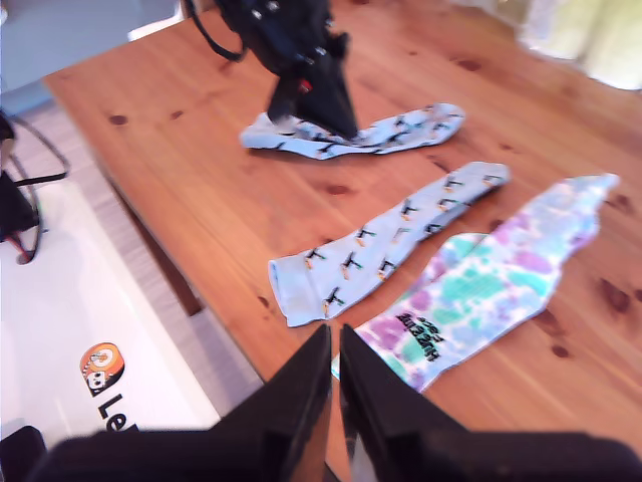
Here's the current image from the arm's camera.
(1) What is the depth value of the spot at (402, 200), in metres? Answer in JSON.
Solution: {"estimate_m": 0.531}
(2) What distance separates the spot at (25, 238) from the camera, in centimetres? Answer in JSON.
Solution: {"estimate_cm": 50.1}
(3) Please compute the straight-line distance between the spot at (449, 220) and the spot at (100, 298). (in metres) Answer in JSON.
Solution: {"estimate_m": 0.369}
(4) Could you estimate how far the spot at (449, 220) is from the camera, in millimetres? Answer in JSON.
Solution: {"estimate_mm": 497}
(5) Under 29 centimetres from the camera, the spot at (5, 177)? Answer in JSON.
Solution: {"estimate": false}
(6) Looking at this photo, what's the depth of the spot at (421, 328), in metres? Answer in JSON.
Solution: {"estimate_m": 0.406}
